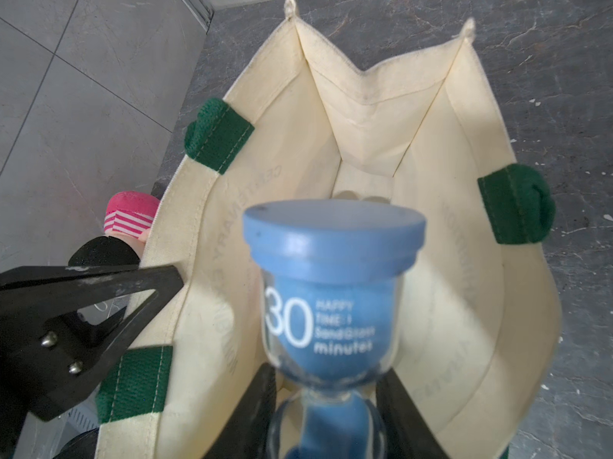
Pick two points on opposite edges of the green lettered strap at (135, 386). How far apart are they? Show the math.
Real size ≈ 4.1 cm
Opposite edges: (130, 349), (140, 414)
Apparent size = √((140 - 130)² + (414 - 349)²) = 66 px
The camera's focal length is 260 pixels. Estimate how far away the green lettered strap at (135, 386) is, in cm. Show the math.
Distance from the camera = focal length × real size / apparent size = 260 × 4.1 / 66 = 16.2 cm
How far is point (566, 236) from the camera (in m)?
0.285
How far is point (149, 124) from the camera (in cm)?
55.9
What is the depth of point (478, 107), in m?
0.126
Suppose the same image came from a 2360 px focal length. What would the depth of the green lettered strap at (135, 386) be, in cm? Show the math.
Distance from the camera = focal length × real size / apparent size = 2360 × 4.1 / 66 = 146.6 cm
